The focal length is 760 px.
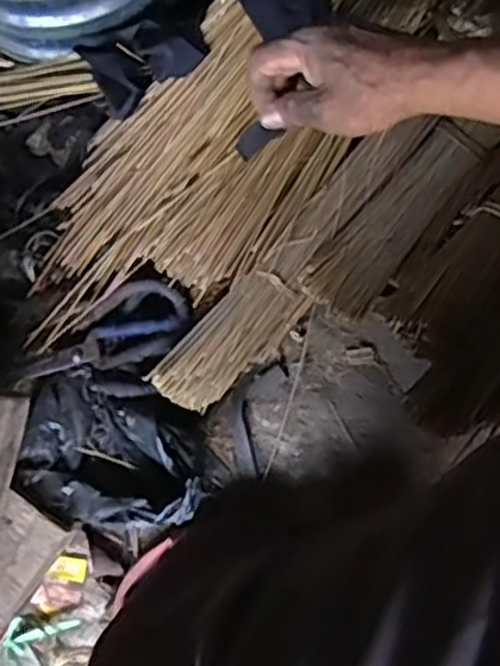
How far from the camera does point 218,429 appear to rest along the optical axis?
0.74m

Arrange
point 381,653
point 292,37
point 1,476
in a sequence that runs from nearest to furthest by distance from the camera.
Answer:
point 381,653 < point 292,37 < point 1,476

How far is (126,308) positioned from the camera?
2.444 ft

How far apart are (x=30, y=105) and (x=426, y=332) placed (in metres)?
0.47

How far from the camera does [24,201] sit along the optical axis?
770 millimetres

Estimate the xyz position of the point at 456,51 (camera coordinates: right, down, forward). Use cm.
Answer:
(12.4, -16.9, 43.3)

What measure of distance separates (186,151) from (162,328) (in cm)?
17.3

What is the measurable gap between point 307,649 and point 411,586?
0.05 metres

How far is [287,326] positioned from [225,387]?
0.08 meters

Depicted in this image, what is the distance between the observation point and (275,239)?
0.68m

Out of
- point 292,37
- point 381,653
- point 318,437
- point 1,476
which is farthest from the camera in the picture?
point 318,437

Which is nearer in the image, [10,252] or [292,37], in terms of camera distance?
[292,37]

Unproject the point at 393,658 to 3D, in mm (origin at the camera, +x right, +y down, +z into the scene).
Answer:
(50, 112, 279)

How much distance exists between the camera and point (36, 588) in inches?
27.19

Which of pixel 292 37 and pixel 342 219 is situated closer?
pixel 292 37

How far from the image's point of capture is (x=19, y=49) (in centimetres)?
73.6

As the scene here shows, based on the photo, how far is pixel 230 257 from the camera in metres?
0.69

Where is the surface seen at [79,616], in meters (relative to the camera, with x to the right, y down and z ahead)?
(-0.150, 0.247, 0.713)

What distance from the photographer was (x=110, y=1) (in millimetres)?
669

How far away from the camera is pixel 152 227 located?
699mm

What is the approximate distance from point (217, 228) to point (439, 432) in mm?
261

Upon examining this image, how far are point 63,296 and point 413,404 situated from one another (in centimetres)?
37.1

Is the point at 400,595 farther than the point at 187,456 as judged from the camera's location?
No
